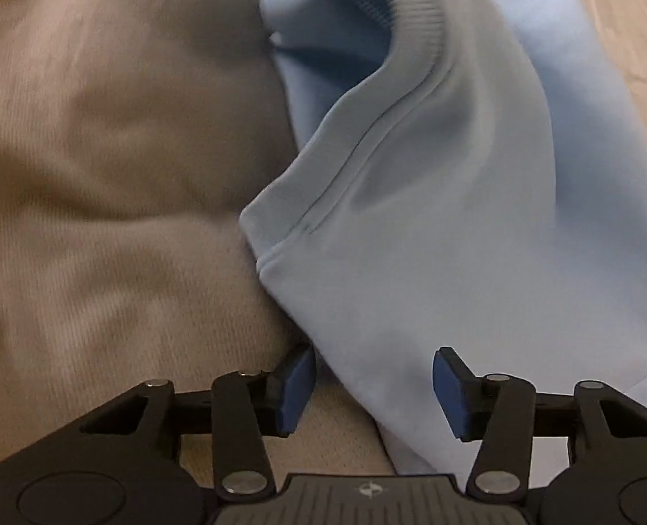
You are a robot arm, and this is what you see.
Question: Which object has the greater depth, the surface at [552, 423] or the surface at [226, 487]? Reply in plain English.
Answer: It would be the surface at [552, 423].

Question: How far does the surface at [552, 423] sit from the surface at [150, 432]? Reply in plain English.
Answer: ~85 mm

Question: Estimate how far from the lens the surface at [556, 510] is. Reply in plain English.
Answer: I'd say 46 mm.

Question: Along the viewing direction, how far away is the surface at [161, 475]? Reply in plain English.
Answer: Depth: 58 mm.

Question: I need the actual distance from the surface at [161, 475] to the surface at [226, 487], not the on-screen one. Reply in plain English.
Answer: 11 mm or so.

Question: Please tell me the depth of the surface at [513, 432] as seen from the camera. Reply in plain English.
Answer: Around 68 mm.

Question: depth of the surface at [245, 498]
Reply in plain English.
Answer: I'd say 55 mm.

